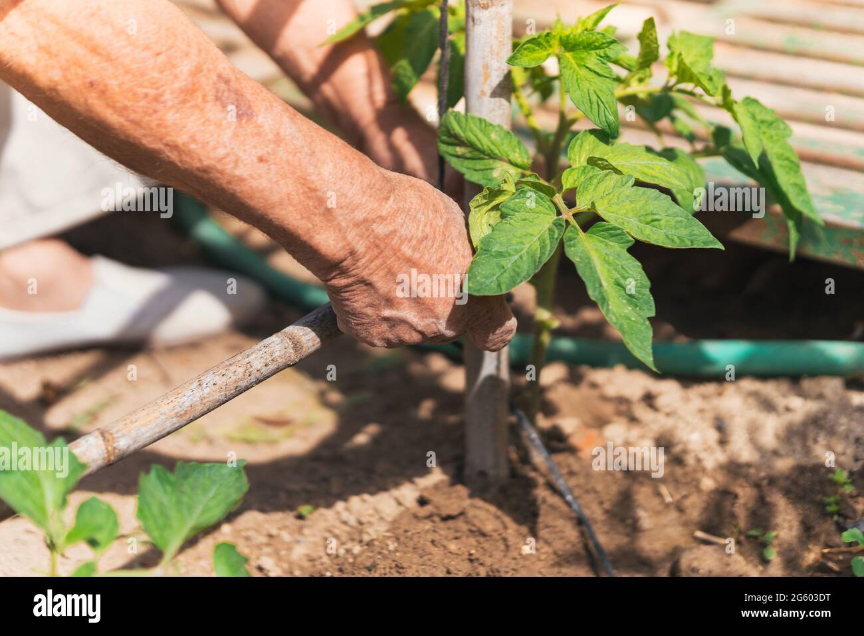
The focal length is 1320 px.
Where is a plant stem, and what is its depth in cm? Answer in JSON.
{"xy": [541, 326], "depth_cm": 105.6}
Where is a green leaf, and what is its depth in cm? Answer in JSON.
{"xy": [639, 209], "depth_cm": 82.5}
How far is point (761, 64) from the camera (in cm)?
130.4
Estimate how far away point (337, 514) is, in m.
1.056
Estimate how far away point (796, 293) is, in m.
1.255
